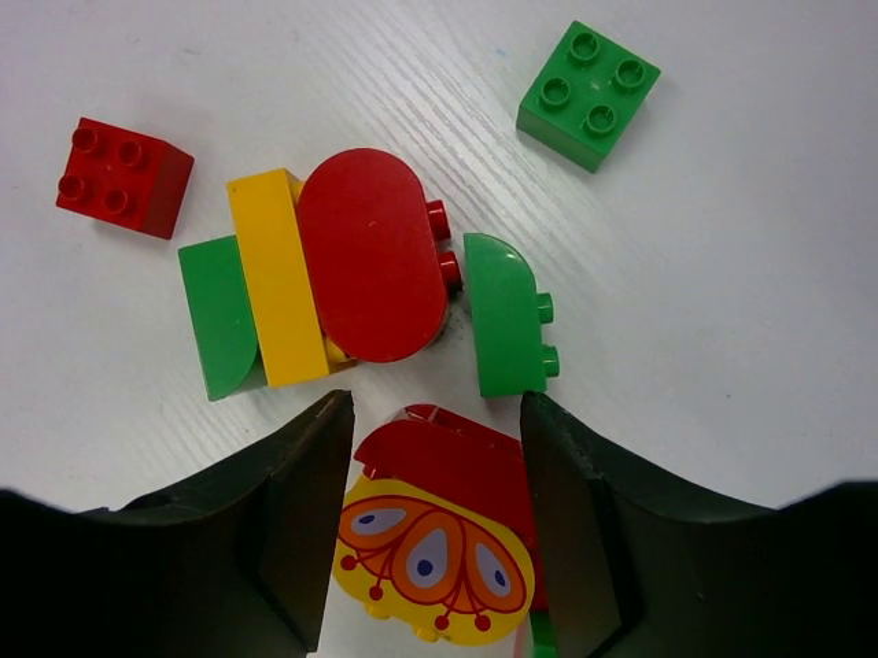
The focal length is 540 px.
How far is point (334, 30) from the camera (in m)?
0.188
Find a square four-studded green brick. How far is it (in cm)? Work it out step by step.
Pixel: (593, 85)
Edge pixels: (543, 70), (627, 123)
Size in the image = √((627 - 543)² + (123 - 70)²) = 99 px
Physical size ≈ 3.0 cm
Distance from the camera = focal length × physical size / size in the image = 540 × 3.0 / 99 = 16.4 cm
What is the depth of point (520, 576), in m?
0.150
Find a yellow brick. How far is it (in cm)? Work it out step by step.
Pixel: (264, 209)
Edge pixels: (261, 174), (302, 380)
Size in the image = √((302 - 261)² + (380 - 174)²) = 210 px
Physical size ≈ 6.1 cm
Distance from the camera = focal length × physical size / size in the image = 540 × 6.1 / 210 = 15.7 cm
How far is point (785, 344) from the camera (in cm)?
17.5
